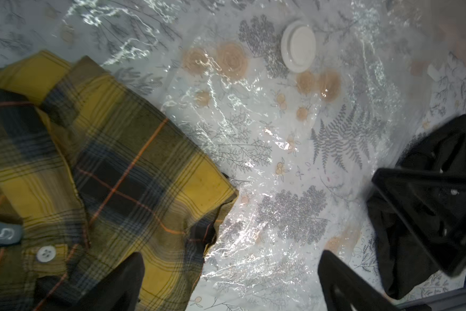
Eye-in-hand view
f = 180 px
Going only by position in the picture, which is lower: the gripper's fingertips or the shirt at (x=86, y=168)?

the gripper's fingertips

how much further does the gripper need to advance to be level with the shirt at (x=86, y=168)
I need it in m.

roughly 0.070 m

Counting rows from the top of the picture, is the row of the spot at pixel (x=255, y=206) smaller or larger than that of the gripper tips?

smaller

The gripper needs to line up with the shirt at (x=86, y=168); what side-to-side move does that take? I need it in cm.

left: 12.0 cm

